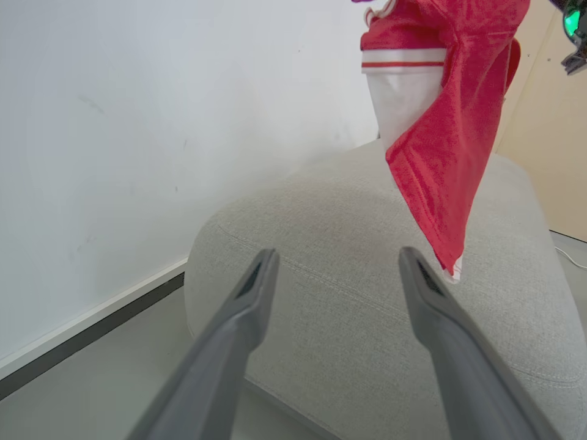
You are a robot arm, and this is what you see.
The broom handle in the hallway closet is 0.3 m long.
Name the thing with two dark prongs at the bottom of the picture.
The robot's gripper fingers
what is distance of the surface at [146, 101] to the camera
Report lengths in centimetres.
55.7 centimeters
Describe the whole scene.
A gripper with two dark fingers points toward a rounded, light grey upholstered seat on a grey floor. A red and white piece of fabric hangs above the seat, held by something at the top right. A plain white surface with a dark strip along its base stands on the left.
Checking: how far is the point @ [447, 153] from my camera right now in centimetres?
23.1 centimeters
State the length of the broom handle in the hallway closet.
0.3 m
What's the camera's distance to the surface at [247, 251] in centimetres?
41.1 centimeters
Camera-to-surface at [309, 394] range in centimetres?
38.2 centimeters
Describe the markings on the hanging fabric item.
It has a white section bordered by red, with a thin red stripe running across the white near the top.
